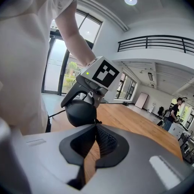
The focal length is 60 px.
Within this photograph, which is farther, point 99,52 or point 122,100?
point 122,100

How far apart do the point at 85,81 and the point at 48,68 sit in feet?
8.80

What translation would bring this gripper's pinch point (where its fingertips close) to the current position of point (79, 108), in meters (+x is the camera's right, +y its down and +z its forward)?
(-0.037, -0.020, 0.040)

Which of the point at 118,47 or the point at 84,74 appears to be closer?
the point at 84,74

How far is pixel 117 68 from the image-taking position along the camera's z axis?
0.435ft

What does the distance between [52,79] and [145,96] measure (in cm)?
661.7

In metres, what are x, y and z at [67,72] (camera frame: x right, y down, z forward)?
(-1.240, -1.046, 2.187)

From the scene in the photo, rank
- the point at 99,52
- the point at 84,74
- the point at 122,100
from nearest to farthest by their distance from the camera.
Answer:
the point at 84,74 < the point at 99,52 < the point at 122,100

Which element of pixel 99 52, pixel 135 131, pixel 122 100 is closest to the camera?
pixel 135 131

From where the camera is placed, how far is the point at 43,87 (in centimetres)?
186.6

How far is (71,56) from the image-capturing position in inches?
78.79

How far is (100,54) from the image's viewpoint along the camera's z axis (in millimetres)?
2134

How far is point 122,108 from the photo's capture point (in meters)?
0.74

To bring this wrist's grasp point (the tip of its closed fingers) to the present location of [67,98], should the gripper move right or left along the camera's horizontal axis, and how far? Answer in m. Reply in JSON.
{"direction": "left", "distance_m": 0.080}

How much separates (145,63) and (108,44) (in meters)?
1.83

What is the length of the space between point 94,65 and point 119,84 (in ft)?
13.26

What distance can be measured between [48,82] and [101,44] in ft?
9.07

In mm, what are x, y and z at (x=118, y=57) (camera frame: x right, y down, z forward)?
(969, -1814, 2237)

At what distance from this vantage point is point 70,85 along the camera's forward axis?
2.47 meters

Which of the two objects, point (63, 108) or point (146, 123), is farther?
point (146, 123)

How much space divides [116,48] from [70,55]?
2.21 m

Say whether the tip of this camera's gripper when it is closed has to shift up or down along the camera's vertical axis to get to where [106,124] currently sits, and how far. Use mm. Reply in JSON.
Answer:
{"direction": "down", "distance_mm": 131}

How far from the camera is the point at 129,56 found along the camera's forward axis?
72.24 inches

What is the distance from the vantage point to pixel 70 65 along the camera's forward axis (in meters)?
2.13

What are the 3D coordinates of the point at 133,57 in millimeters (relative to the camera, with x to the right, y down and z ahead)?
(1384, -1491, 1719)

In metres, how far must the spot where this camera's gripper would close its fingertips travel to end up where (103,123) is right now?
0.29

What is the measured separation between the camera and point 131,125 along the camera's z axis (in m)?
0.41
